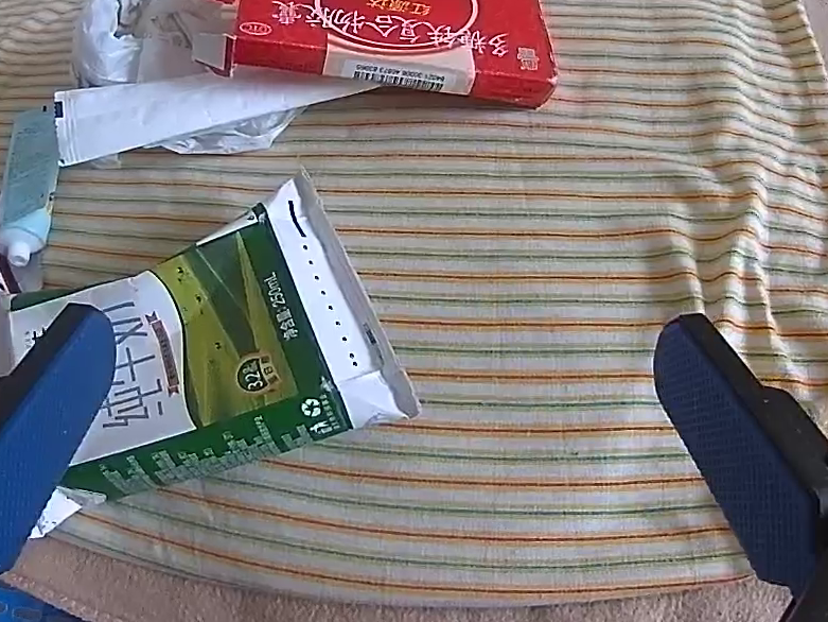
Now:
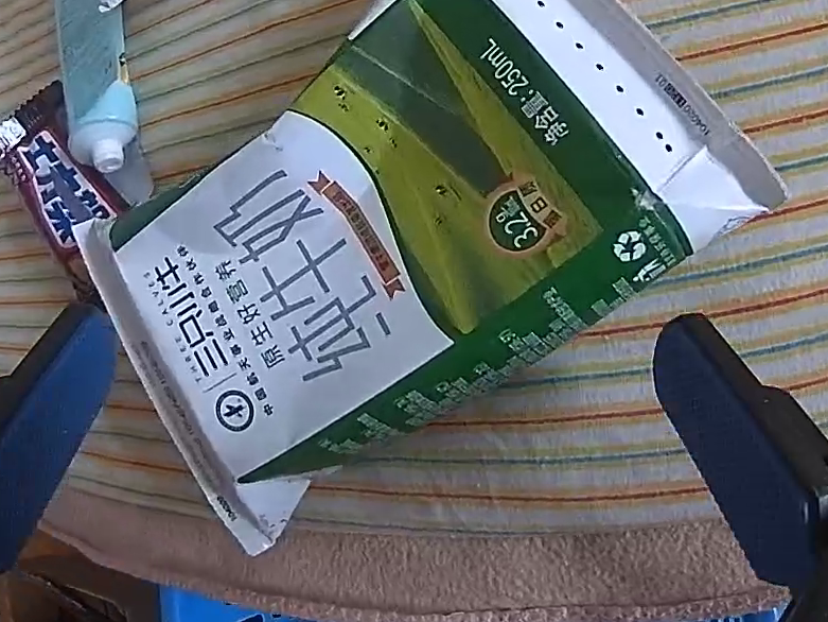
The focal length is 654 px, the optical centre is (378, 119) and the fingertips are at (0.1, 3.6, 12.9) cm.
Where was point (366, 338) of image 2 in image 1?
[147, 413]
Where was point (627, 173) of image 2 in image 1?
[322, 368]
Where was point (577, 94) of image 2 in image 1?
[310, 318]
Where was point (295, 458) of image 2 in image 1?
[79, 472]
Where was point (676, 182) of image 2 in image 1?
[351, 383]
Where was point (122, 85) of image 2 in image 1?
[45, 213]
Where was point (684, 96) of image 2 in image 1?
[376, 339]
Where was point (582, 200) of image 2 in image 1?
[293, 374]
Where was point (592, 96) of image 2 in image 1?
[318, 321]
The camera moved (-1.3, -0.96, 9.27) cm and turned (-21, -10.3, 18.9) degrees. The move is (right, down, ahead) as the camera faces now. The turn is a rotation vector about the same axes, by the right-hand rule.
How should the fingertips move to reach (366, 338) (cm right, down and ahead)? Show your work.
In image 1: (147, 413)
Lens distortion: too large to triangulate
Depth ≈ 12.5 cm
Right of the camera = (x - centre x) × depth / focal length = (366 - 378) × 12.5 / 654 = -0.2 cm
Down from the camera = (y - centre y) × depth / focal length = (338 - 119) × 12.5 / 654 = 4.2 cm
From the fingertips = (right, down, depth) - fingertips = (-0.2, 4.2, 12.5) - (0.1, 3.6, 12.9) = (-0.3, 0.6, -0.4) cm
Would closing now pinch that exact spot? yes
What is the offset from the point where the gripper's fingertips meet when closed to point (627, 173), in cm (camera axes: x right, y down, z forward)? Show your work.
In image 1: (322, 368)
Lens distortion: too large to triangulate
Depth ≈ 11.1 cm
Right of the camera ≈ 4.4 cm
Down from the camera ≈ 1.0 cm
From the fingertips = (right, down, depth) - fingertips = (4.4, 1.0, 11.1) - (0.1, 3.6, 12.9) = (4.3, -2.6, -1.8) cm
Would closing now pinch that exact spot? no
